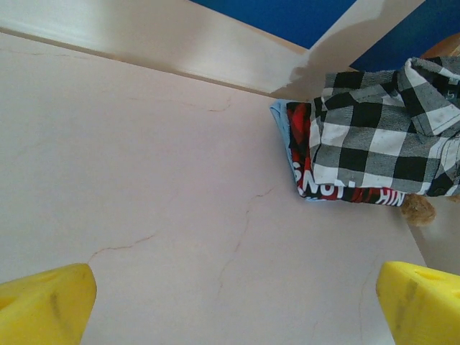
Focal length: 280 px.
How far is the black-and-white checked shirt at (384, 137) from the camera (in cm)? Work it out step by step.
Real size ~ 16.9 cm
Opposite edges: (384, 71), (384, 186)
Size in the image = 186 - 71 = 115 px
Distance from the camera = focal length * real size / size in the image = 280 * 16.9 / 115 = 41.1 cm
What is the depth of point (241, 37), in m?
0.461
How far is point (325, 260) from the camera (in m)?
0.484
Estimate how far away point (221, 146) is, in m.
0.473
